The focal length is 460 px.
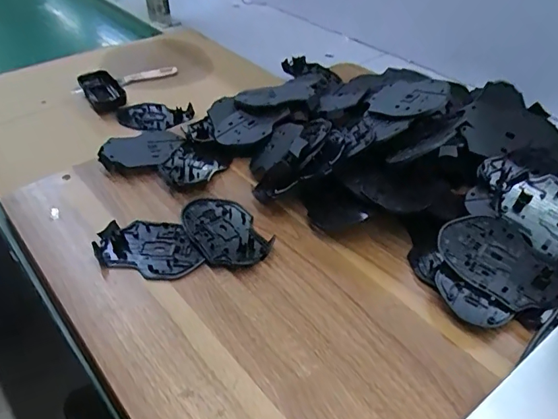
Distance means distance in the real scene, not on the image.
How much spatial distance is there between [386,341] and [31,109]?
65.8 centimetres

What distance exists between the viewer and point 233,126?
0.62 meters

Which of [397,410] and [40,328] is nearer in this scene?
[397,410]

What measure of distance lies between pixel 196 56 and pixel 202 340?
25.20 inches

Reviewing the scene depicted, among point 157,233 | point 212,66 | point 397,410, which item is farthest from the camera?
point 212,66

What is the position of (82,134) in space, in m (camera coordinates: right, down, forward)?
(-0.336, -0.129, 0.785)

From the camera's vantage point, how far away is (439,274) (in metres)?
0.44

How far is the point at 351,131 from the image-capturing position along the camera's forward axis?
22.82 inches

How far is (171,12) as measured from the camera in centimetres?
110.5

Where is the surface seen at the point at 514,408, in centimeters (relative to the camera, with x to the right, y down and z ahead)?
(17.3, 14.6, 33.6)

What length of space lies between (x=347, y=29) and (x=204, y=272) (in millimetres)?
1283

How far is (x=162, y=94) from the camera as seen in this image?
2.722 feet

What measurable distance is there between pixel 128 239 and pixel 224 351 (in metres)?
0.17

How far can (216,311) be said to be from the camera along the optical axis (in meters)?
0.42

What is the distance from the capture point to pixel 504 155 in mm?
540

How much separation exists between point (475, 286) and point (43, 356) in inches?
51.64

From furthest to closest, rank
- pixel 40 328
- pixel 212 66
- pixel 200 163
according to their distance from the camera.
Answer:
1. pixel 40 328
2. pixel 212 66
3. pixel 200 163

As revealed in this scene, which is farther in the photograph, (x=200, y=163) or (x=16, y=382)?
(x=16, y=382)

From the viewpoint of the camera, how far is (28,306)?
127.3cm

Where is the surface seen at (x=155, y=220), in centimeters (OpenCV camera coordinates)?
(-13.6, 1.2, 50.3)

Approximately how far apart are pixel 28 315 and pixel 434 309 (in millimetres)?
1216

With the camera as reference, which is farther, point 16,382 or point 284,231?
point 16,382

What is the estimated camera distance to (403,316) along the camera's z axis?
0.43m
